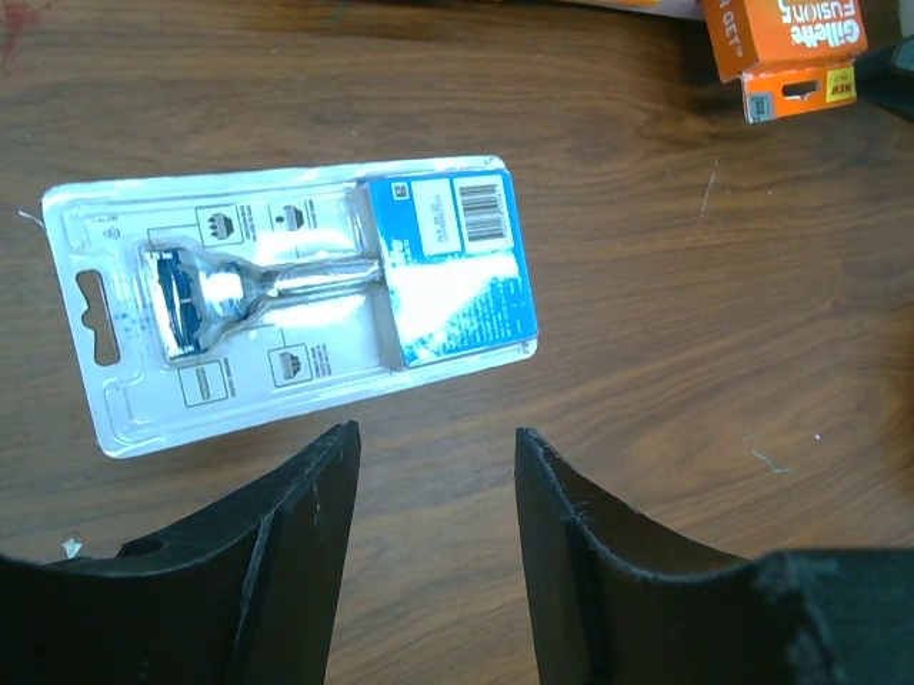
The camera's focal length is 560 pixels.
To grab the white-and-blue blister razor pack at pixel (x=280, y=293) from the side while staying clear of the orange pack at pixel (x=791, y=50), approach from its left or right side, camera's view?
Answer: Left
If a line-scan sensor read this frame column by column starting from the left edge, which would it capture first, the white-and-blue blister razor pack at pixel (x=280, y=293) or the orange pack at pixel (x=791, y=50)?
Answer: The white-and-blue blister razor pack
